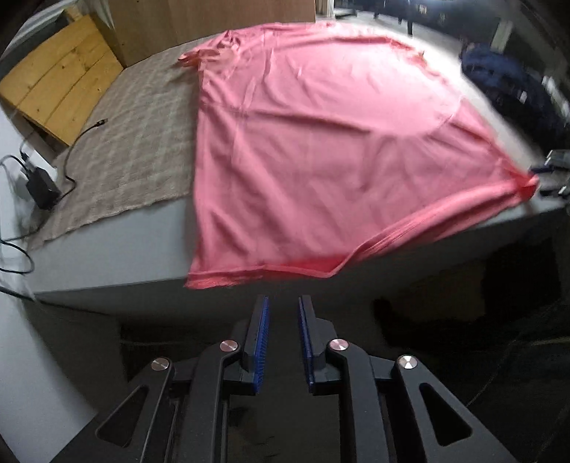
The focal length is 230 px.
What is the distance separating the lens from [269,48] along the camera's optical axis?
293 mm

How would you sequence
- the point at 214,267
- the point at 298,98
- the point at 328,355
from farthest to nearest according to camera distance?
the point at 298,98 → the point at 214,267 → the point at 328,355

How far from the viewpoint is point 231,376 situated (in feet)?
0.203

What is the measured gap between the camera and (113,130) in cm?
25.6

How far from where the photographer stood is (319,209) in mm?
170

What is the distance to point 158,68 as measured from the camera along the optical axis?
0.331 meters

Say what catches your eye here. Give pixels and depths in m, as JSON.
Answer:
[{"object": "beige woven cloth", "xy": [139, 140], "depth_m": 0.245}]

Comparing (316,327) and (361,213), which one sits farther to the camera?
(361,213)

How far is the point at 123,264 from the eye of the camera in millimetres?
181

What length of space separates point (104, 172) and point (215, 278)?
0.234 m

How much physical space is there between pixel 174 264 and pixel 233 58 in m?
0.328

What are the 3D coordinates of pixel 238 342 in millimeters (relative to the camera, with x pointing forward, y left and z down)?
(76, 17, 41)

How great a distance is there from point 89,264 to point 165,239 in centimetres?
11.1

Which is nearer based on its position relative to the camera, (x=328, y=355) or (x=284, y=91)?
(x=328, y=355)

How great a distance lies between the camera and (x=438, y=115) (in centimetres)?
20.4

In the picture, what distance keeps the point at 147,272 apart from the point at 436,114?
1.183 ft

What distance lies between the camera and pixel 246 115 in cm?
21.8

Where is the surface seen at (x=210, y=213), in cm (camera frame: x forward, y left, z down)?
(17.3, 5.9, -1.5)
